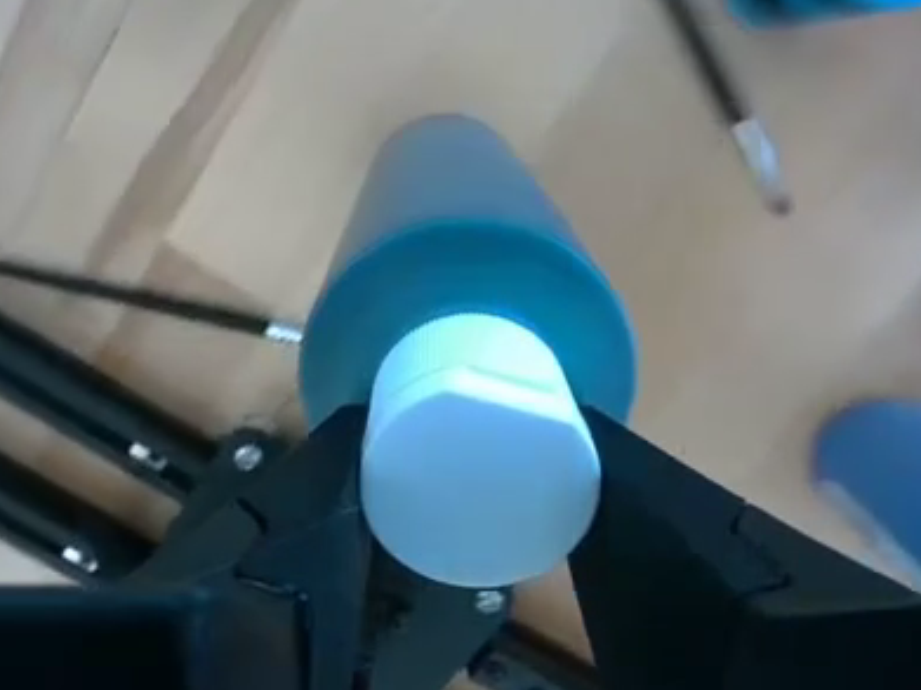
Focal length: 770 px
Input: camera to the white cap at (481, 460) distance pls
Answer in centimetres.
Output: 8.2
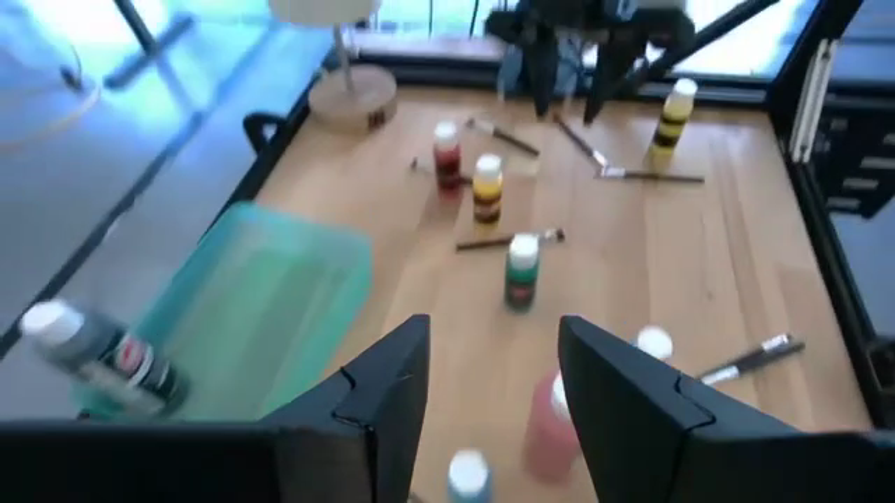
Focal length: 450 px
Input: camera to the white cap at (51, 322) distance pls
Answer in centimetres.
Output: 33.5
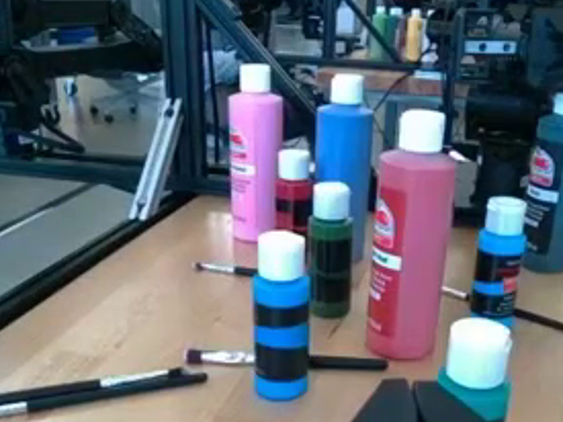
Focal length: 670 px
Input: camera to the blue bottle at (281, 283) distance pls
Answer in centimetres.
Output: 38.1
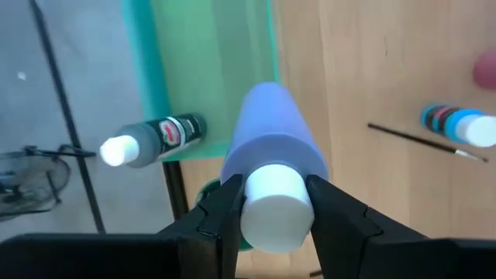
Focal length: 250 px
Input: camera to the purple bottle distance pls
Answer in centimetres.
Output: 10.6
